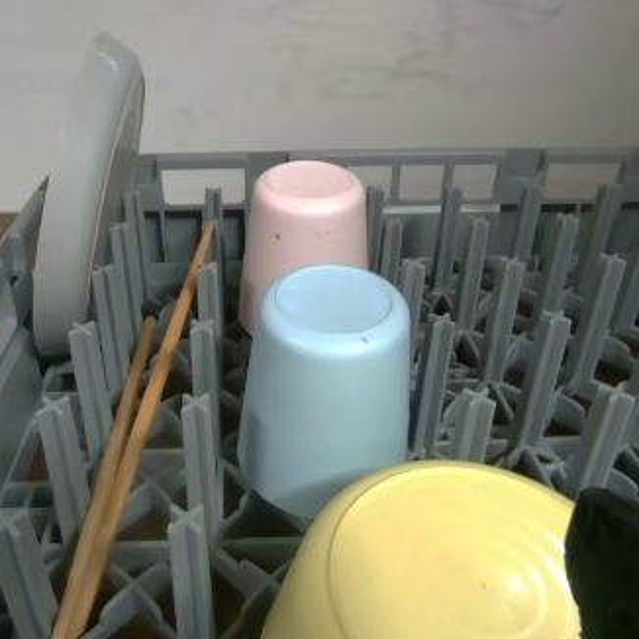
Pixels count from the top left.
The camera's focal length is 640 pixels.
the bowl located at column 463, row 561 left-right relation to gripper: right
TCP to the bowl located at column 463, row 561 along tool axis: 2.0 inches
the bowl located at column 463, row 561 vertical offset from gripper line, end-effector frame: down: 2.6 inches
